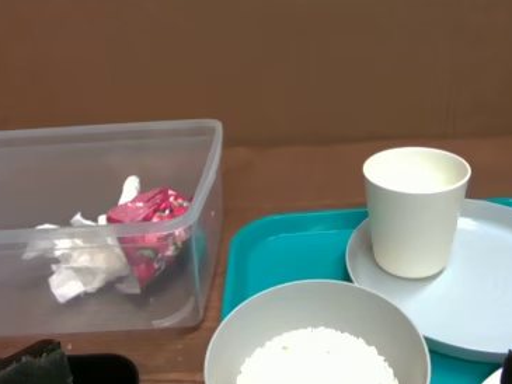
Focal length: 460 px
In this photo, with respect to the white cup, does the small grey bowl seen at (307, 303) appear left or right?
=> Left.
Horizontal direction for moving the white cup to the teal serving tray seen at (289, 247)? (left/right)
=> Left.
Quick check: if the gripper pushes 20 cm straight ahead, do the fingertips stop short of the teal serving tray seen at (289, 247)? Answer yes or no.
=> Yes.
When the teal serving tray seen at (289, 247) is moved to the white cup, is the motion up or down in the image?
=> Up.
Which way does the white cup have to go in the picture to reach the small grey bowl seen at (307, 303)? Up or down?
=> Down.
